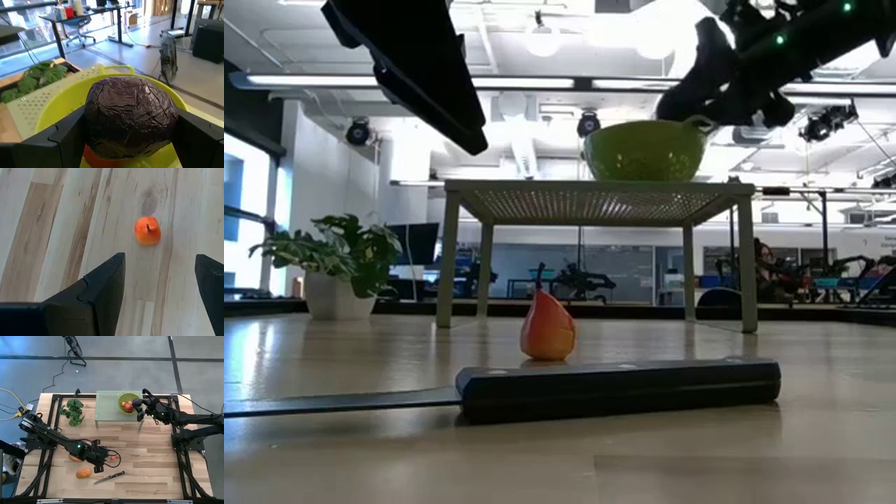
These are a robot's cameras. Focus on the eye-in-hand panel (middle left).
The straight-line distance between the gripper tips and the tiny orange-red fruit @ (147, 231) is 0.095 m.
